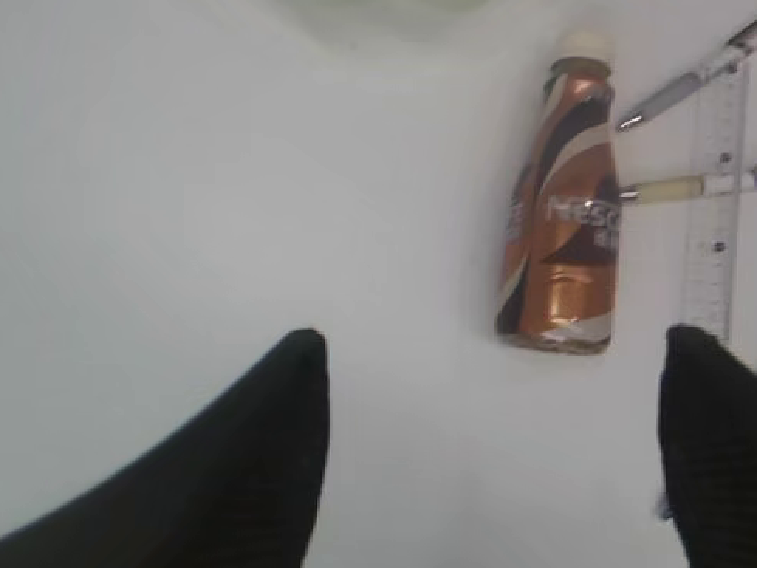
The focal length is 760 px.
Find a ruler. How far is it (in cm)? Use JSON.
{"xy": [720, 110], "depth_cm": 43.9}
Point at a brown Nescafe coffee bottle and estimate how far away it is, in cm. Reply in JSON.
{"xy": [562, 234], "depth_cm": 35.5}
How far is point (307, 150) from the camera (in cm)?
40.1
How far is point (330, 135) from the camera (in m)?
0.41
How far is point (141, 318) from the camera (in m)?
0.37
